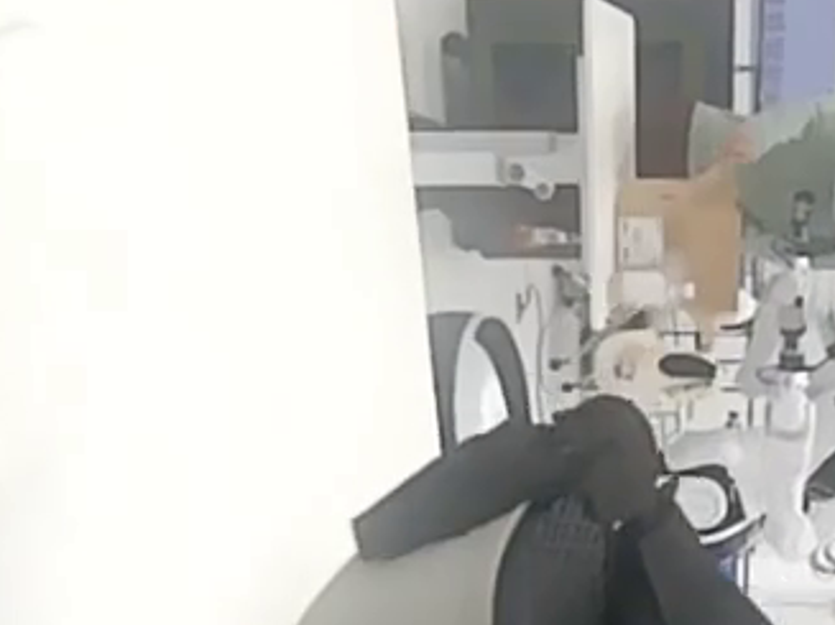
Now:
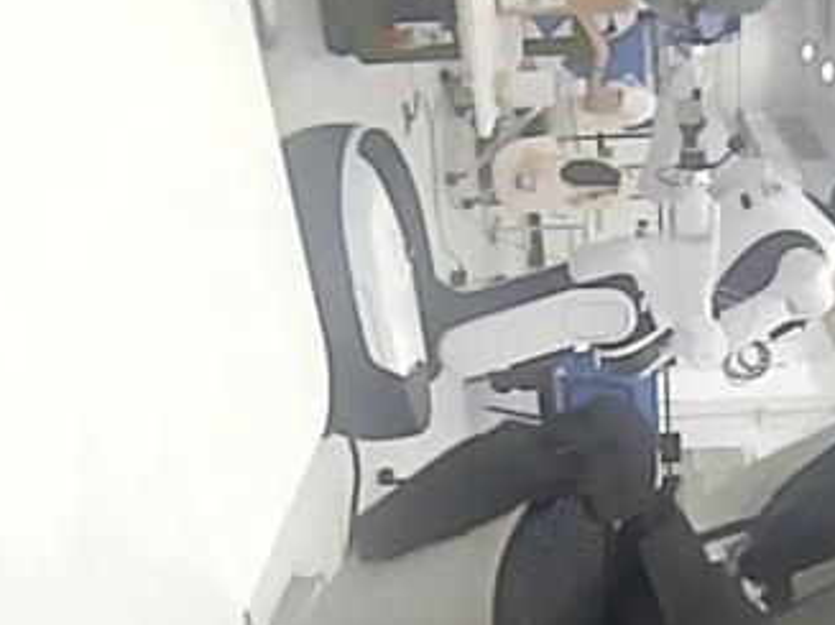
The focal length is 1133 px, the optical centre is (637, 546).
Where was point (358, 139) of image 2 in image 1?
[475, 326]
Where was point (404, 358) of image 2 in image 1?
hidden
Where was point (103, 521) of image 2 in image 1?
out of view
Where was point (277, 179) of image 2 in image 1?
[423, 372]
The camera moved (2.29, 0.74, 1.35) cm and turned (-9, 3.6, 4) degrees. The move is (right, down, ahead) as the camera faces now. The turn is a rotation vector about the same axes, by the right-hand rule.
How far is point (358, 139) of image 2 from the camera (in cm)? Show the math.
Same point in image 1: (475, 326)
Lens distortion: small
Without the rotation = (475, 326) rotated by (9, -3.6, -4) degrees = (370, 145)
Shift in x = 370 - 358 = 12 px
Pixels from centre = 370 - 637 = -267 px
Depth = (focal length × move right - pixels from centre × move ahead) / shift = (1133 × 2.29 - (-267) × 1.35) / 12 = (2594.57 - (-360.45)) / 12 = 2955.02 / 12 = 246.3 cm
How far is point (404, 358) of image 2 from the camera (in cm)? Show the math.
Same point in image 1: hidden, so can't triangulate
Estimated depth ≈ 258.8 cm
